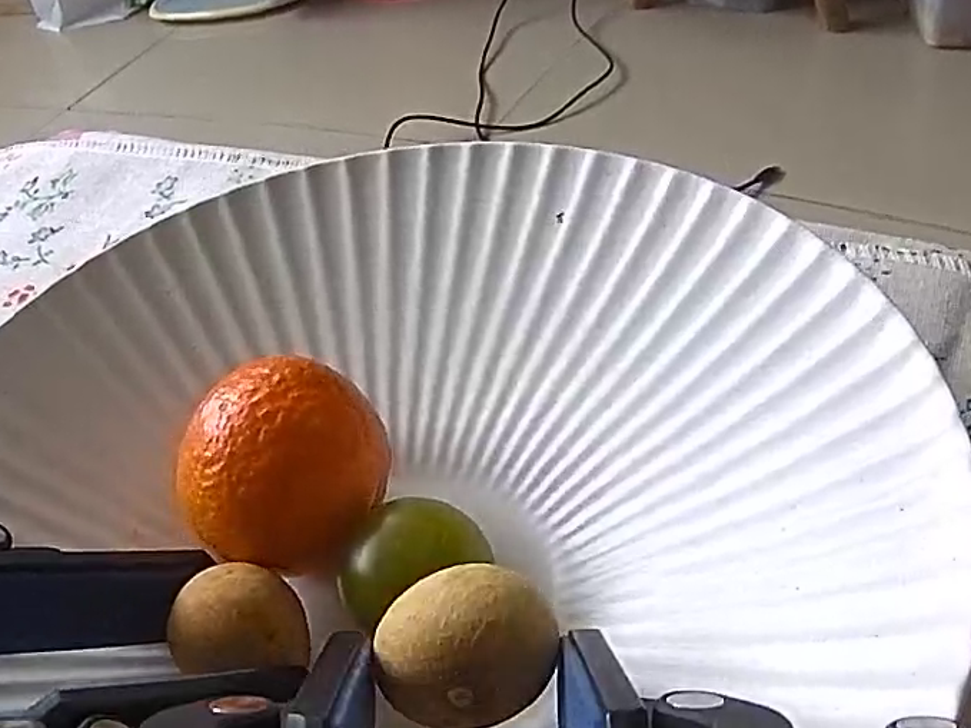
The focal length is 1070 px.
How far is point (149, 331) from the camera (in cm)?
23.0
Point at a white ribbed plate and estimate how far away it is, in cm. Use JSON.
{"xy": [682, 416], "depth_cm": 19.3}
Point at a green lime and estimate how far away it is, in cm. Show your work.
Pixel: (412, 539)
Edge pixels: (341, 590), (465, 516)
Size in the image = sqrt((465 - 341)^2 + (590 - 516)^2) = 144 px
Real size ≈ 2.5 cm
Distance = focal length * real size / size in the image = 1070 * 2.5 / 144 = 18.6 cm
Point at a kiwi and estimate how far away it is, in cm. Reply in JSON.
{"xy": [468, 642], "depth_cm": 13.3}
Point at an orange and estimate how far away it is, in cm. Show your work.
Pixel: (285, 455)
Edge pixels: (180, 444), (387, 480)
Size in the image = sqrt((387 - 180)^2 + (480 - 444)^2) = 210 px
Real size ≈ 3.7 cm
Distance = focal length * real size / size in the image = 1070 * 3.7 / 210 = 18.9 cm
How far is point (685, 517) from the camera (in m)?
0.182
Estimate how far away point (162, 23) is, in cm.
132.5
